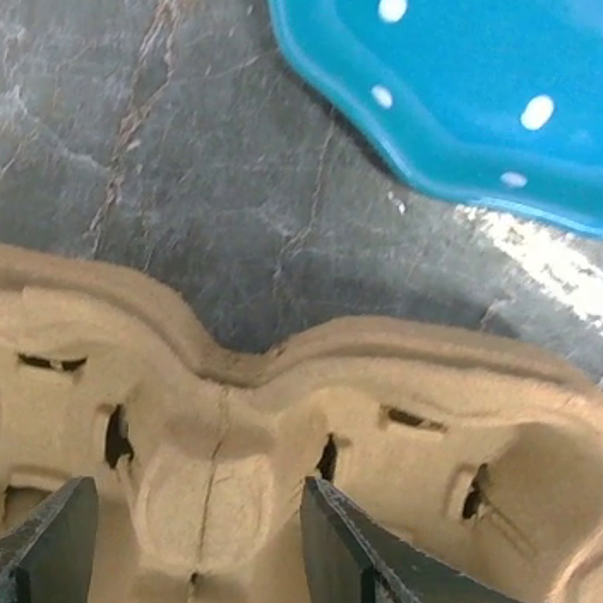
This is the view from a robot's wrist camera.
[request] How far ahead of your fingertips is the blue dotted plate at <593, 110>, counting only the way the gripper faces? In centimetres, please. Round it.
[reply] ~9 centimetres
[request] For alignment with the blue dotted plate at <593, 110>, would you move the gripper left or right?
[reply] right
